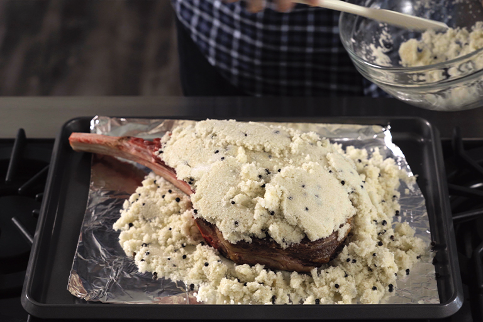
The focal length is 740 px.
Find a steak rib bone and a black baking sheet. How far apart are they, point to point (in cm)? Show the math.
Steak rib bone: at (129, 152), depth: about 83.4 cm
Black baking sheet: at (75, 202), depth: about 81.5 cm
Difference across the image: about 7.9 cm
Depth difference = 83.4 - 81.5 = 1.9 cm
Straight-line distance = sqrt(difference across the image^2 + depth difference^2) = sqrt(7.9^2 + 1.9^2) = 8.1 cm
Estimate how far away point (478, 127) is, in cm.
88.5
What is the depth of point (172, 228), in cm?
77.8
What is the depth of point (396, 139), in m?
0.864
